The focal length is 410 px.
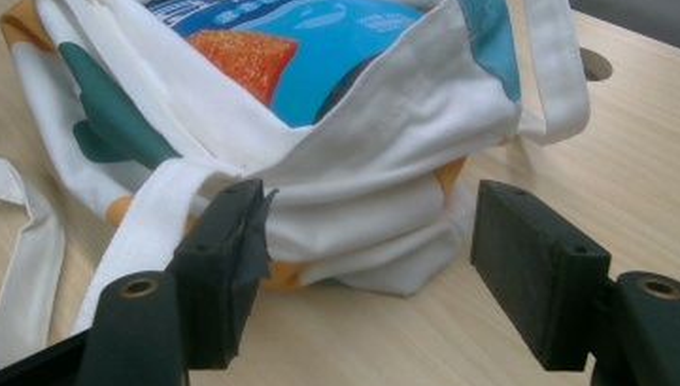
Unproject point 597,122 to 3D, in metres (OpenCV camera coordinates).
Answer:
(0.193, -0.053, 0.309)

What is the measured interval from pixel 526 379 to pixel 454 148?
4.48 inches

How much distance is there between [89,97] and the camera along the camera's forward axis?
0.555 feet

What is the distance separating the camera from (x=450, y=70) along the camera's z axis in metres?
0.165

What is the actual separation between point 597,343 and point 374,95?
0.106 metres

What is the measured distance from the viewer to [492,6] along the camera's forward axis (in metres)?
0.177

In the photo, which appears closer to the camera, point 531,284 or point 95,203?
point 531,284

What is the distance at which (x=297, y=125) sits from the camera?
0.168 metres

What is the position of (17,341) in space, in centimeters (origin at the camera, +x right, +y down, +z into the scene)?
(-15.5, 7.2, 19.5)

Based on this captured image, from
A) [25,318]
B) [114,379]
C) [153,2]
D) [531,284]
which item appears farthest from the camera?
[153,2]

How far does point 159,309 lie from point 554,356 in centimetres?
6.9

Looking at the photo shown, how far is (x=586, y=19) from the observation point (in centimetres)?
39.5

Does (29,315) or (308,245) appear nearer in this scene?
(308,245)

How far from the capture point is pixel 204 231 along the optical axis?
0.251 feet

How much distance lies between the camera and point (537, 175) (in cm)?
27.5

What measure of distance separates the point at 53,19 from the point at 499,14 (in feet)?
0.714

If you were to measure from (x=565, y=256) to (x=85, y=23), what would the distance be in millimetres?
219

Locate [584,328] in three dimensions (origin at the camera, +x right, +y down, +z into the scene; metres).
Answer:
(0.043, 0.024, 0.074)

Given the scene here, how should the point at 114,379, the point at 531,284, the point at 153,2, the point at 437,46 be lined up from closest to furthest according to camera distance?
1. the point at 114,379
2. the point at 531,284
3. the point at 437,46
4. the point at 153,2

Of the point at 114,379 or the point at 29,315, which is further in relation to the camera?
the point at 29,315

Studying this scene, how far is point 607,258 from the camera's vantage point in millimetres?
71

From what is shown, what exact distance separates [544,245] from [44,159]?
11.98 inches

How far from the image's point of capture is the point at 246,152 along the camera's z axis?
16.3 centimetres
